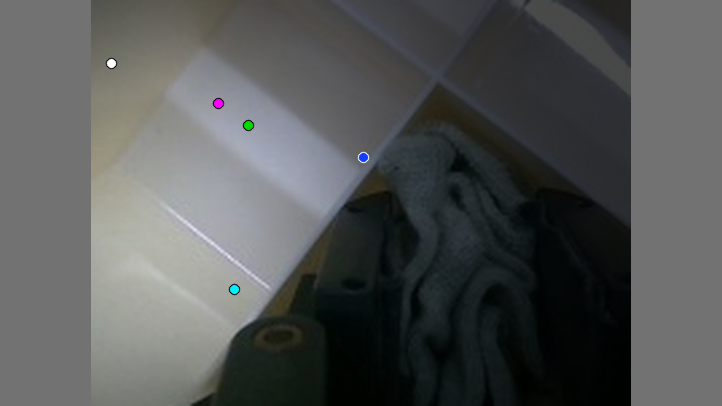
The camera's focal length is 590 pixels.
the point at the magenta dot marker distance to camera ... 14.9 cm
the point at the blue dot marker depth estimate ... 14.5 cm
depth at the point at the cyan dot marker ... 15.1 cm
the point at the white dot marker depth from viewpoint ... 12.4 cm
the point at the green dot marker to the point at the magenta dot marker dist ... 0.9 cm
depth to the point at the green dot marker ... 14.8 cm
